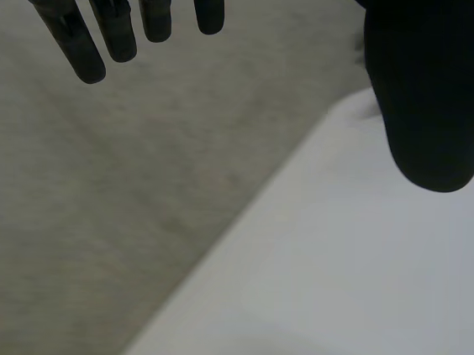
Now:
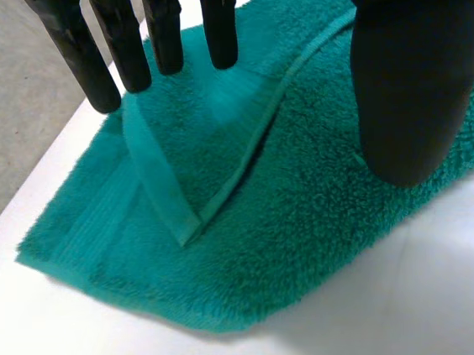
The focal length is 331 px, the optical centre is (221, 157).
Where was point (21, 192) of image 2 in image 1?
out of view
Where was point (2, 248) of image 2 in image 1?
out of view
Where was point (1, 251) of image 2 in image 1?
out of view
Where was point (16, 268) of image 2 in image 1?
out of view
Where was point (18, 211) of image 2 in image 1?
out of view
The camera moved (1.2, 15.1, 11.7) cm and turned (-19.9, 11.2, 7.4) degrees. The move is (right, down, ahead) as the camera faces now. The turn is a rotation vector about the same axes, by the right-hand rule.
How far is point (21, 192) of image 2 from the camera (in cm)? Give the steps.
Match in image 1: out of view, so can't triangulate
Depth ≈ 48.8 cm
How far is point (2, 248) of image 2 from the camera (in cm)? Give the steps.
Match in image 1: out of view, so can't triangulate
Depth ≈ 38.7 cm
